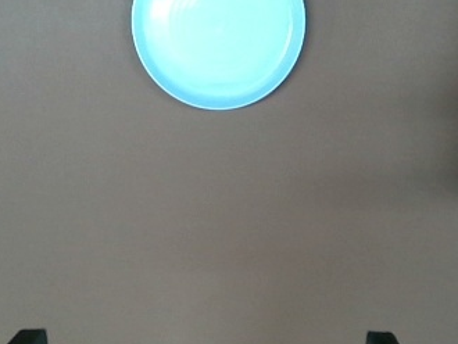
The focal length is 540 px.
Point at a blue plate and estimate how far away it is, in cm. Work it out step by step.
Position in the image: (218, 17)
Edges: (132, 20), (304, 20)
Size in the image = 304 − 132 = 172 px
Actual size ≈ 18.5 cm
Depth = focal length × actual size ÷ size in the image = 540 × 18.5 ÷ 172 = 58.1 cm
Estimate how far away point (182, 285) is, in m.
0.658
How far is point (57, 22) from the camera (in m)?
0.596
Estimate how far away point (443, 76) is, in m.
0.593
